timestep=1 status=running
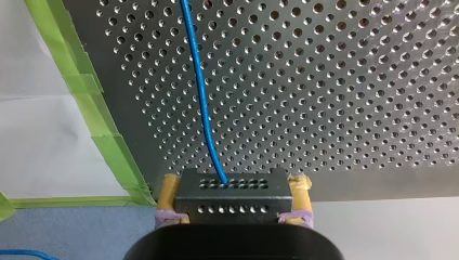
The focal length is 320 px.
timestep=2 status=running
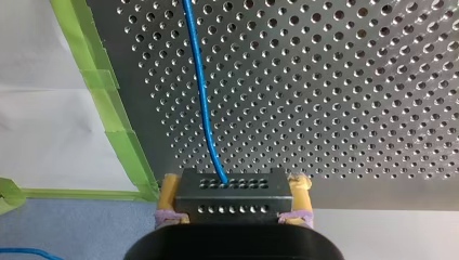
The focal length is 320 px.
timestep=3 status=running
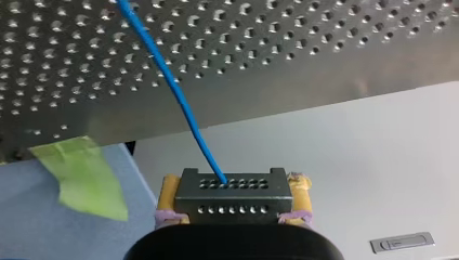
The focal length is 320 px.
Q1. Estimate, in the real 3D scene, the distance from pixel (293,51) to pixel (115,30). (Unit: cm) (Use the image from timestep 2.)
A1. ~18.6 centimetres

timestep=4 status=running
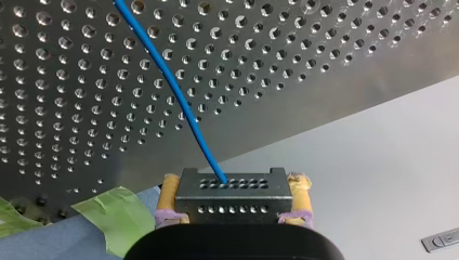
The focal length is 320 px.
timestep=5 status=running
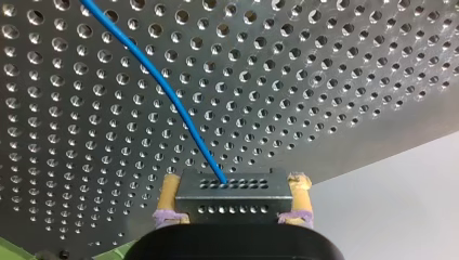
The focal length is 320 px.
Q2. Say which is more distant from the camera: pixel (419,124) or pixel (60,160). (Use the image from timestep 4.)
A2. pixel (419,124)

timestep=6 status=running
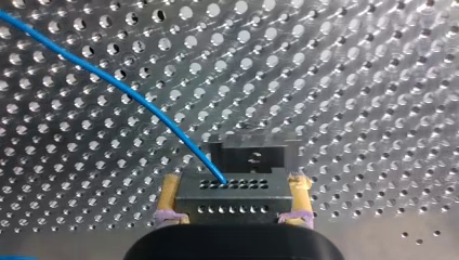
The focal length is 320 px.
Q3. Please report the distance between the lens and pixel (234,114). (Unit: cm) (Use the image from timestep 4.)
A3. ~30.2 centimetres

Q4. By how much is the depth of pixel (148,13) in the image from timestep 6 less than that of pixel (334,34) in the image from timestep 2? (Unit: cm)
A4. 7.0 centimetres

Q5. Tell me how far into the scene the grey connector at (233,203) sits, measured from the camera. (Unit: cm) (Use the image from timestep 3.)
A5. ~12.1 centimetres

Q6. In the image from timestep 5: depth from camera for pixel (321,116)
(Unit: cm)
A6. ~28.4 centimetres

